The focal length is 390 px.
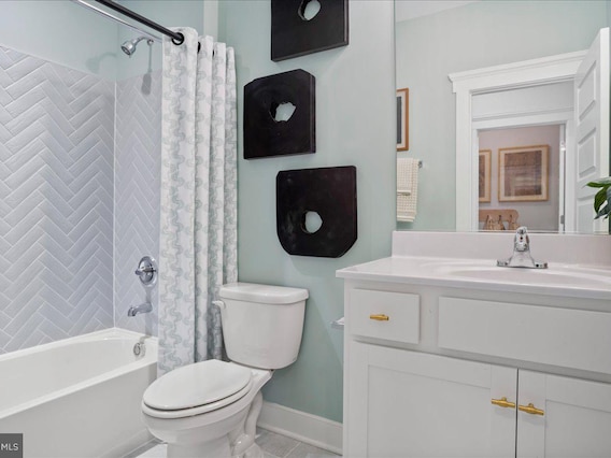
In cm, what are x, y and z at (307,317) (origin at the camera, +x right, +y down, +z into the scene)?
(1, 43, 190)

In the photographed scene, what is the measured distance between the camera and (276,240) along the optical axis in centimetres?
200

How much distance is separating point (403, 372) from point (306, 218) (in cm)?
93

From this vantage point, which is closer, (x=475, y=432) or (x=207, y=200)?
(x=475, y=432)

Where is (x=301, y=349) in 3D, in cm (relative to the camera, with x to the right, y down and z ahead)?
(-2, 59, 192)

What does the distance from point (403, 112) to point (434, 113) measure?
4.9 inches

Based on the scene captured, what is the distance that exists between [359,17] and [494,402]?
62.5 inches

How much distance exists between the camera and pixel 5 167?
193 centimetres

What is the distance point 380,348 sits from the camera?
1.19 meters

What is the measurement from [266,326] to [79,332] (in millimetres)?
1267

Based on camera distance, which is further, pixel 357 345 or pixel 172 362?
pixel 172 362

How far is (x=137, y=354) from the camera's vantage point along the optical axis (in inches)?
84.9

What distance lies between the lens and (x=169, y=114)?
182 cm

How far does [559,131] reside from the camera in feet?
4.81

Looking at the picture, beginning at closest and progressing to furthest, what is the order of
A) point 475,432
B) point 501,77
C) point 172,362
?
point 475,432 → point 501,77 → point 172,362

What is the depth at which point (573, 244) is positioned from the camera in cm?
142

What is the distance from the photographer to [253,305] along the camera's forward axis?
5.77 ft

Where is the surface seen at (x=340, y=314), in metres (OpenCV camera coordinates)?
(0.16, 0.40, 1.82)

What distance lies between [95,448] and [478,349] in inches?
62.2

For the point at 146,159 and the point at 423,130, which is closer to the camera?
the point at 423,130

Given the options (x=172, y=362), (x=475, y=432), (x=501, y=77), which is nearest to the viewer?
(x=475, y=432)

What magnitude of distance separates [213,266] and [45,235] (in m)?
0.97

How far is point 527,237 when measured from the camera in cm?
142
